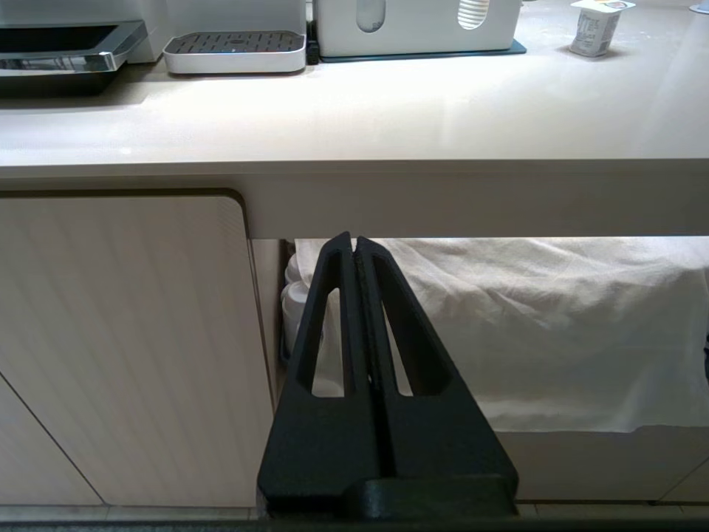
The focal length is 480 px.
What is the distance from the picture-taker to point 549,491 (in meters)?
1.057

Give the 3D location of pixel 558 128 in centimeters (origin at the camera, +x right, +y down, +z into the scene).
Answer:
(21.8, -14.7, 53.6)

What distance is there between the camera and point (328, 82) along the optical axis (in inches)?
24.42

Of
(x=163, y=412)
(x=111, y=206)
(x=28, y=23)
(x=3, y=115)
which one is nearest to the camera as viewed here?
(x=111, y=206)

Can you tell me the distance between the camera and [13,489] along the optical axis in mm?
972

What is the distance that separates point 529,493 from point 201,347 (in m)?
0.810

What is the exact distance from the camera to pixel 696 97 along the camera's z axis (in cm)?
60.6

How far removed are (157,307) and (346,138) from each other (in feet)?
1.036

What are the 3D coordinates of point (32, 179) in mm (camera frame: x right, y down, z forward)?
(-331, -89, 465)

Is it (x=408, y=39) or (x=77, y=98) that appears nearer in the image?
(x=77, y=98)

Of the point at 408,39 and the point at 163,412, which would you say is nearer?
the point at 408,39

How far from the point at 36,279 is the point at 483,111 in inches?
22.31

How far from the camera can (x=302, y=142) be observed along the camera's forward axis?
49.8 cm

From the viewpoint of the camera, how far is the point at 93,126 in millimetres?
517

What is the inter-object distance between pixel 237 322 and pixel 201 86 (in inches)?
12.17

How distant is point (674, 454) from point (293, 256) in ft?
2.660

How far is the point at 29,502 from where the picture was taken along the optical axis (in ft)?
3.360

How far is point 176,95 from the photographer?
586 mm

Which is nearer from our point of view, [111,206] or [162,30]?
[111,206]

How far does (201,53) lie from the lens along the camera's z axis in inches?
24.19

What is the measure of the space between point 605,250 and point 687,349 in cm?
20.3

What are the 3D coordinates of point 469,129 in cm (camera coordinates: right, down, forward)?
(12.2, -14.7, 52.8)

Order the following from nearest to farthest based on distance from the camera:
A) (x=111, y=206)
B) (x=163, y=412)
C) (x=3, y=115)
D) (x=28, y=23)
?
1. (x=111, y=206)
2. (x=3, y=115)
3. (x=28, y=23)
4. (x=163, y=412)
